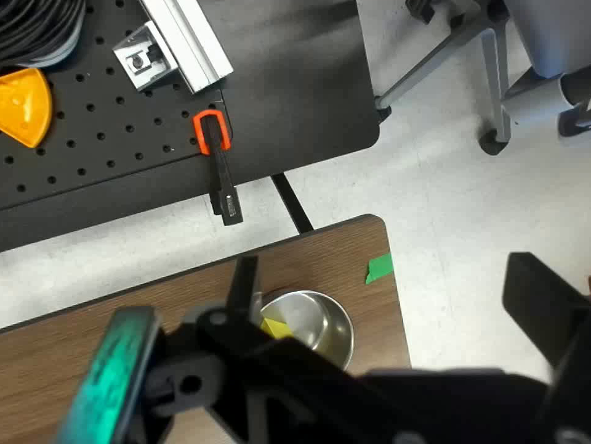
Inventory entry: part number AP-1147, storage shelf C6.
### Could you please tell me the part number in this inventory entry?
AP-1147

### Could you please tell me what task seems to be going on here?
Possibly picking or placing something at a metal bowl

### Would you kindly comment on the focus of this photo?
The tables and floor are fairly clear, while the parts closest to the camera look blurry.

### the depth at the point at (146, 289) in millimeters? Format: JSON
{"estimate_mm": 456}

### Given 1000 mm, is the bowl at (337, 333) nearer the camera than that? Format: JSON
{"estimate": true}

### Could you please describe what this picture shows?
It shows a wooden-topped table with a shiny metal bowl beside a black perforated work surface with a clamp on it, seen from above past dark gripper parts.

